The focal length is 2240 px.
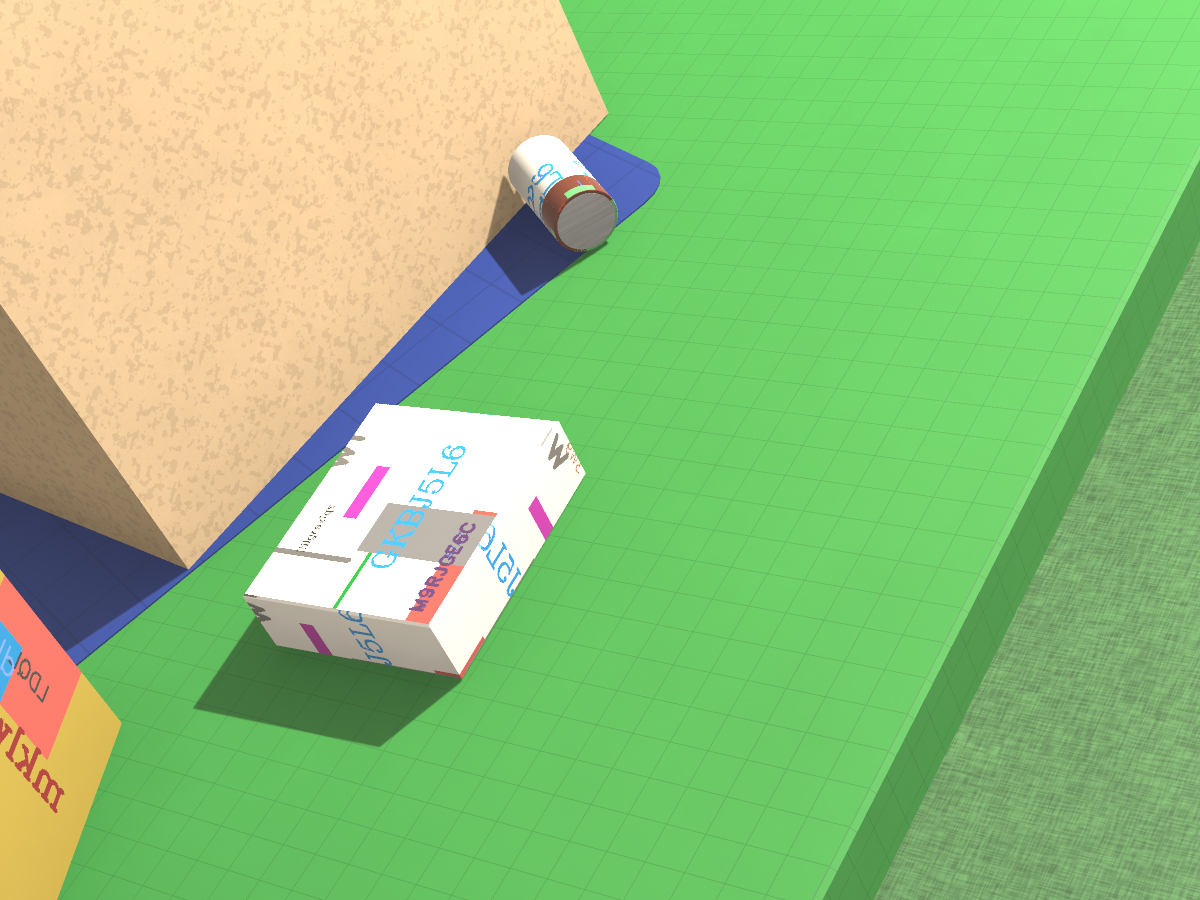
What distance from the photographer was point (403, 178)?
0.837 metres

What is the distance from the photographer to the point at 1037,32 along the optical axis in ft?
2.784

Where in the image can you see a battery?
(562, 193)

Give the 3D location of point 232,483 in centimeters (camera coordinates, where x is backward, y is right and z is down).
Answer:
(-80.8, -13.2, 1.2)

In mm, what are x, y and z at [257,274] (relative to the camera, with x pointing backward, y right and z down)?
(-795, -121, -62)

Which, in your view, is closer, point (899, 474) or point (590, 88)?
point (899, 474)

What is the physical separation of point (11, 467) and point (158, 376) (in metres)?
0.104

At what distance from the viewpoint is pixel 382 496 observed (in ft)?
2.457

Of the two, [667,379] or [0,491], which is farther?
[0,491]

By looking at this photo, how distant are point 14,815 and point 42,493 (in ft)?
0.594

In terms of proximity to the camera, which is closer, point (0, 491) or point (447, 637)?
point (447, 637)

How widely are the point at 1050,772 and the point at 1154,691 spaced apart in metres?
0.093

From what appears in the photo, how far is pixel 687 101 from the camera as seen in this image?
0.900 meters

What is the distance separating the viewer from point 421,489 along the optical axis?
744 mm

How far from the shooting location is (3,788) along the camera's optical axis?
68.9 centimetres

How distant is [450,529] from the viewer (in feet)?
2.378

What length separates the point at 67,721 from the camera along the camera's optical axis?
0.726 m

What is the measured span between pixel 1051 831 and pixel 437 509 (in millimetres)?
854
